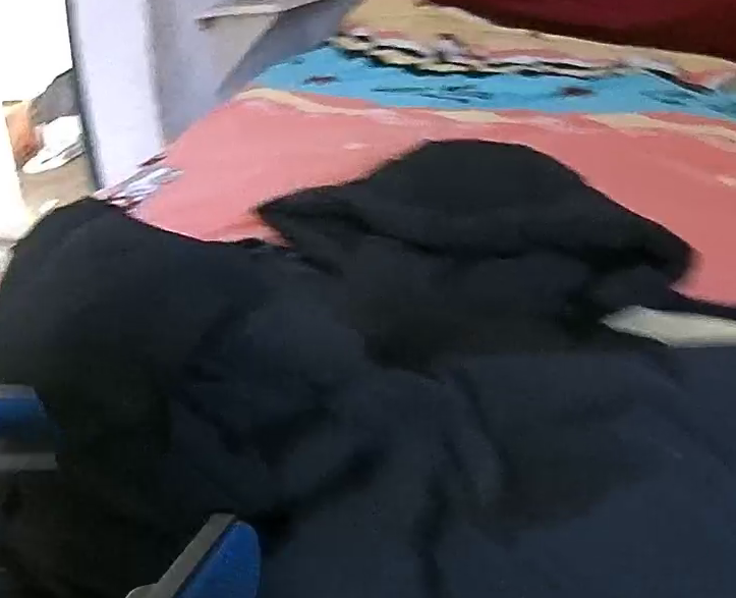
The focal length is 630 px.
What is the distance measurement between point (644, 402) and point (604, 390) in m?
0.02

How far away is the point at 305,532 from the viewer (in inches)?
8.68

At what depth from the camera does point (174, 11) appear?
52.25 inches

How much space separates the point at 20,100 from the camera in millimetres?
2547

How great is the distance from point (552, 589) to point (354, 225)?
0.38 meters

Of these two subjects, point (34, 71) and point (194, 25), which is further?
point (34, 71)

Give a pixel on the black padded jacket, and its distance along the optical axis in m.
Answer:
(469,458), 0.236 m

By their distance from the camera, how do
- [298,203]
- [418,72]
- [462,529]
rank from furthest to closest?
[418,72]
[298,203]
[462,529]

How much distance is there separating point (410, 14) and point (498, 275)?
1.22 meters

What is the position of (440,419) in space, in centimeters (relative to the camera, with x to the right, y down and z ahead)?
(2.8, 4.8, 24.7)

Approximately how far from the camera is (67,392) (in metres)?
0.24

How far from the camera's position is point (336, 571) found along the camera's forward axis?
0.694 ft

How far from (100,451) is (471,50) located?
52.42 inches

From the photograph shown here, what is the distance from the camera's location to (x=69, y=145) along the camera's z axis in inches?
104.17

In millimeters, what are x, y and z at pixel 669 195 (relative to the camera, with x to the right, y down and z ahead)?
(376, -138, 729)

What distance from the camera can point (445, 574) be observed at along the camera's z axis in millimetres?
204

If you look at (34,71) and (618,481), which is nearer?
(618,481)

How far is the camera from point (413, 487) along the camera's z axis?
22.5cm
